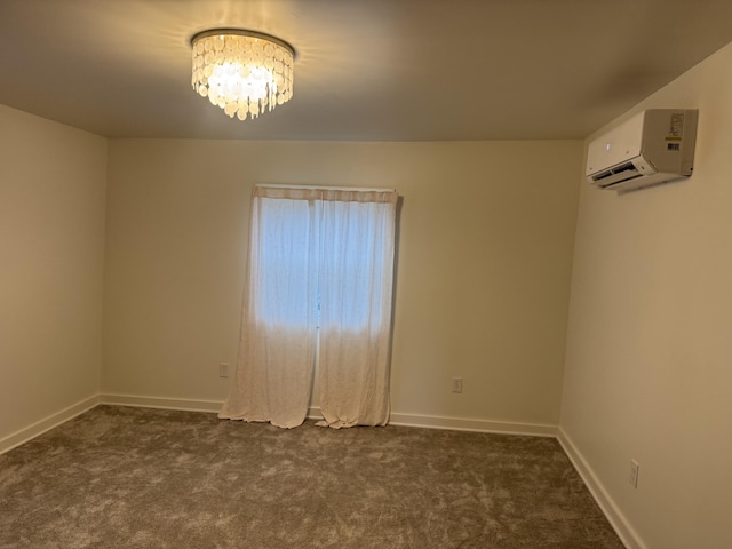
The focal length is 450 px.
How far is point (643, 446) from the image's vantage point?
2.15 metres

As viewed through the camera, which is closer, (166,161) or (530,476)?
(530,476)

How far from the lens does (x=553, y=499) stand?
265 centimetres

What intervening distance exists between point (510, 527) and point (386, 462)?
92 centimetres

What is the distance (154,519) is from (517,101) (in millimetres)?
2937

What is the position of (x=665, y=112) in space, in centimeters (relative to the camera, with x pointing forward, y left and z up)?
(187, -125, 68)

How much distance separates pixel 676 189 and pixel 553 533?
5.94 ft

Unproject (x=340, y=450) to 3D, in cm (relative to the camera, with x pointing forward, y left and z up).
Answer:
(319, 18, -125)

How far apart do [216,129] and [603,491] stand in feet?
11.4

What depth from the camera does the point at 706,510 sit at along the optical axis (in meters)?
1.66

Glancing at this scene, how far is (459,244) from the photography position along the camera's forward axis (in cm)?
353

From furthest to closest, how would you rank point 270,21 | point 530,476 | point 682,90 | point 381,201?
point 381,201
point 530,476
point 682,90
point 270,21

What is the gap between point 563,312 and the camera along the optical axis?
3457mm

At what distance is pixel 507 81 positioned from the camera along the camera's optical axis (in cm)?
212

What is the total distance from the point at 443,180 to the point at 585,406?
1.91m

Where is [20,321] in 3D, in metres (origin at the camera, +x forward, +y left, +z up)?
(3.05, 2.36, -0.32)

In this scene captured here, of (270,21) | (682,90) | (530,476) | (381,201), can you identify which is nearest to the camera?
(270,21)

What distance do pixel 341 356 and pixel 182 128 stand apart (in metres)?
2.12

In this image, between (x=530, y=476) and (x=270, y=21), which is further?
(x=530, y=476)

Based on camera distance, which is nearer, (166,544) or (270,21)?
(270,21)

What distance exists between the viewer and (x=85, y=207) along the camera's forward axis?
11.8 feet

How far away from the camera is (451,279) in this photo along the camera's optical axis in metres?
3.56

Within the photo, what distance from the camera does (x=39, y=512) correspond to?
2.33 m
